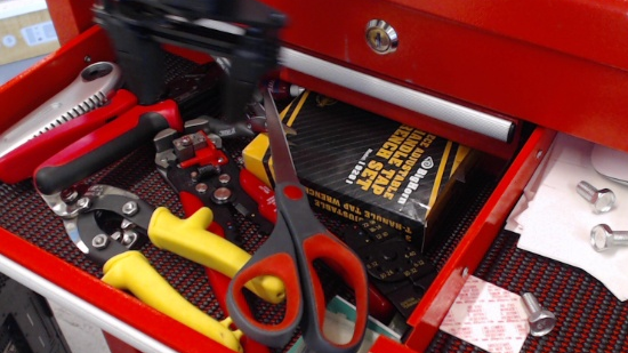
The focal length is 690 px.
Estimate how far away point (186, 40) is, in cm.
35.9
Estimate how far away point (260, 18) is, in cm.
34.1
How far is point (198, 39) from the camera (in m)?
0.357
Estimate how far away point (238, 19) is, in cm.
33.9
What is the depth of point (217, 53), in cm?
36.1
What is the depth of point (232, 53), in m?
0.359
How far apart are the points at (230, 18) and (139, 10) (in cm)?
5.9
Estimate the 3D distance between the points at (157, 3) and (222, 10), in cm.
3.2
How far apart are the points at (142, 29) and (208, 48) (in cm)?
3.6
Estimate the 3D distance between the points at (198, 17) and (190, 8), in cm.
0.6
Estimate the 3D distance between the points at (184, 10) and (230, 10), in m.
0.022
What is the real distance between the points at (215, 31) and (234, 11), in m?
0.023
